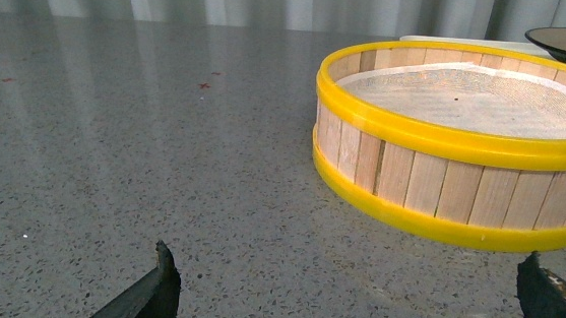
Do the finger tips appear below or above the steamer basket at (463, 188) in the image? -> below
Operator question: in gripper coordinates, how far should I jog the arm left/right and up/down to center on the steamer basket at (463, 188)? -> 2.9in right / 1.4in down
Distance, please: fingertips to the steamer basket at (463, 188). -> 5.3in
